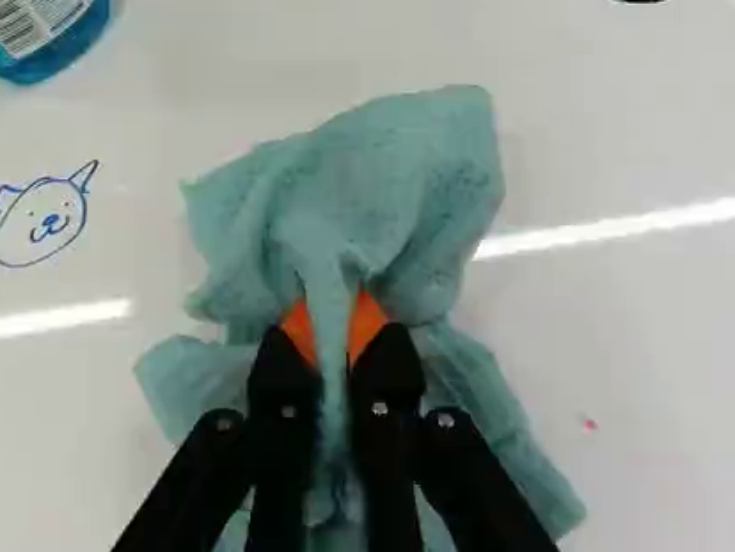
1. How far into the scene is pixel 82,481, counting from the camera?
Approximately 187 millimeters
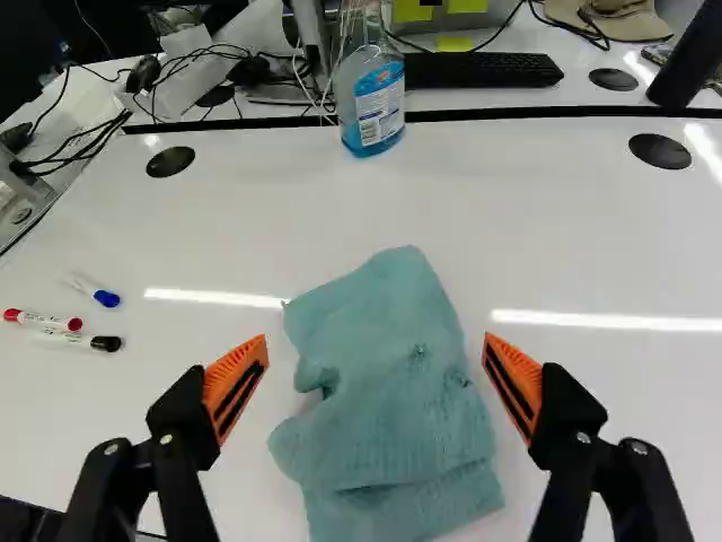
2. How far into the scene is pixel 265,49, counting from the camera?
Approximately 600 millimeters
